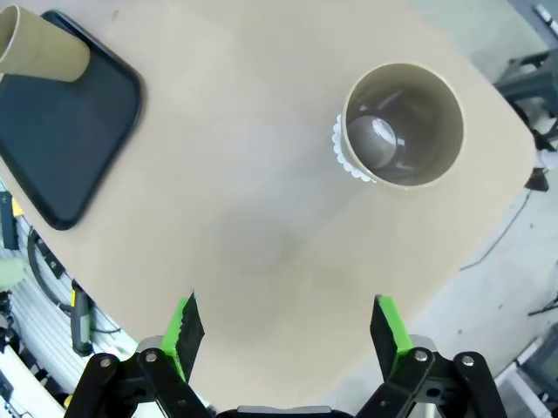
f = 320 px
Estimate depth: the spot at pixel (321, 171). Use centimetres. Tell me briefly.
35.1 centimeters or so.
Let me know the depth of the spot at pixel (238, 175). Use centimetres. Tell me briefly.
Approximately 36.3 centimeters.
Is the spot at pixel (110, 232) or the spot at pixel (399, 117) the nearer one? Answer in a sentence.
The closer one is the spot at pixel (399, 117).
